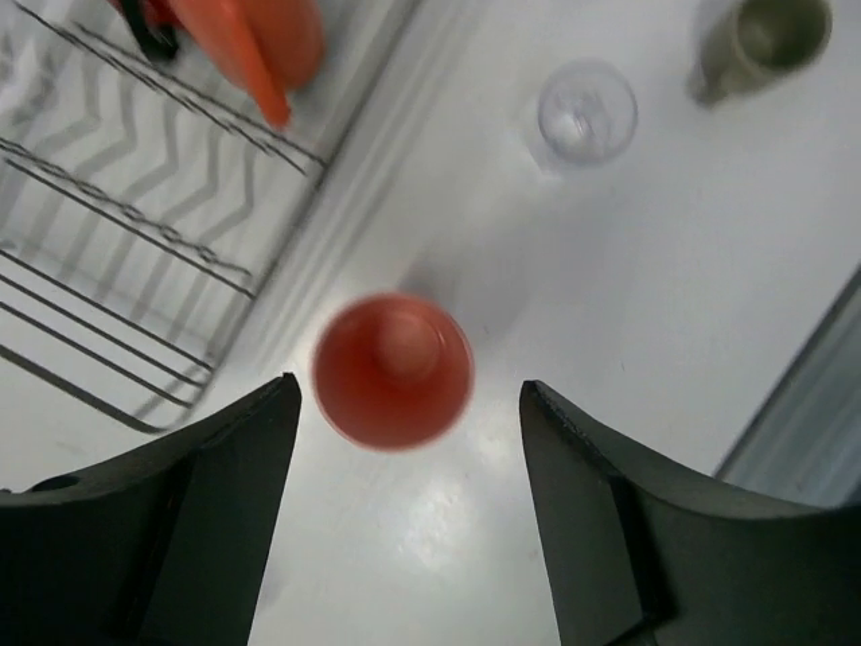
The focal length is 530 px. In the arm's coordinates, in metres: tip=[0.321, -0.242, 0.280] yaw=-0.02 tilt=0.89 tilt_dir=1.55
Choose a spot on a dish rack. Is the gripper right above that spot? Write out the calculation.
Dish rack: at (154, 201)
Spot straight below the gripper: (424, 352)
Gap right in the image ≈ -0.207 m
Gap up in the image ≈ 0.114 m
Image right, in the arm's axes = (cos(yaw), sin(yaw)) = (cos(-0.02), sin(-0.02)) = (1.000, -0.020)
Image up, in the arm's axes = (-sin(yaw), cos(yaw)) = (0.020, 1.000)
Move = gap right * image right + gap up * image up = -0.207 * (1.000, -0.020) + 0.114 * (0.020, 1.000) = (-0.205, 0.118) m
Goal = tip + move = (0.321, -0.242) + (-0.205, 0.118) = (0.116, -0.124) m
Length of the move = sqrt((-0.205)^2 + 0.118^2) = 0.237 m
Lined up (within 0.02 m)? 0.237 >= 0.02, so no
